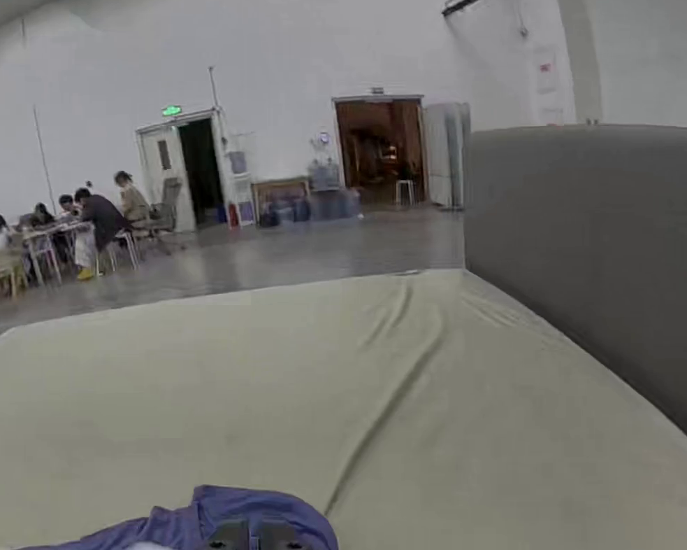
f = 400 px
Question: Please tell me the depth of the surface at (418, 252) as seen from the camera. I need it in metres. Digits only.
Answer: 4.229

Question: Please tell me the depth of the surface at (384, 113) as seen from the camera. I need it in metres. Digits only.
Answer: 7.615

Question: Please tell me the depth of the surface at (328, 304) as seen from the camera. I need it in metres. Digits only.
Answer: 1.265

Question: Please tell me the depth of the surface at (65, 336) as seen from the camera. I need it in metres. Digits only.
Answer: 1.171

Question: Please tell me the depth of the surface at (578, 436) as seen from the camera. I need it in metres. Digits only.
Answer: 0.583

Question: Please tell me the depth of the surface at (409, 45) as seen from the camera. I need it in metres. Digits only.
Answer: 6.908

